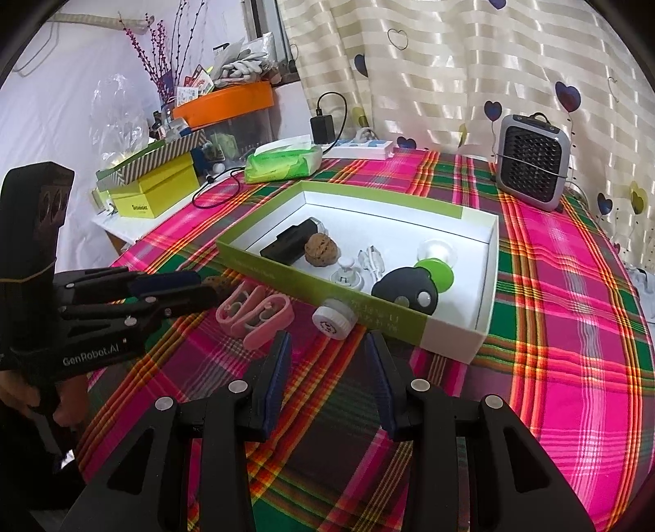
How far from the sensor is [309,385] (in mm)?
149

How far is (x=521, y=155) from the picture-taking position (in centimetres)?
25.1

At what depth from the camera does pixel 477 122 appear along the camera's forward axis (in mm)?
374

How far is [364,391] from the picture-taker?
141mm

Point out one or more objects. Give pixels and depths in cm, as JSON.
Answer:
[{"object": "white cap", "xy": [334, 318], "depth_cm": 15.7}]

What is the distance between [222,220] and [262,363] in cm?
30.8

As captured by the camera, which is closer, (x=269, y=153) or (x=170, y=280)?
(x=170, y=280)

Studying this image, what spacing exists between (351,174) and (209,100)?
39.0cm

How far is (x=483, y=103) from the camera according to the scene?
334 mm

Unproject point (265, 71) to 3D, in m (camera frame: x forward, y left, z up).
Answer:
(0.469, 0.153, 0.512)

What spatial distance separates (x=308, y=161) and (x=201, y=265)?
0.819 ft

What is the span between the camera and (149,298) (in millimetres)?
120

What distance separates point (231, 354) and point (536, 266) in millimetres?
292

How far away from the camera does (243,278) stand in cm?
23.5

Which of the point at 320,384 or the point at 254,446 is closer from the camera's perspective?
the point at 254,446

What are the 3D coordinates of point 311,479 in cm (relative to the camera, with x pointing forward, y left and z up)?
(10.3, 0.8, -11.1)

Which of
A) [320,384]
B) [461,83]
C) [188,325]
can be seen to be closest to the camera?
[320,384]

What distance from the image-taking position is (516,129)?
236mm
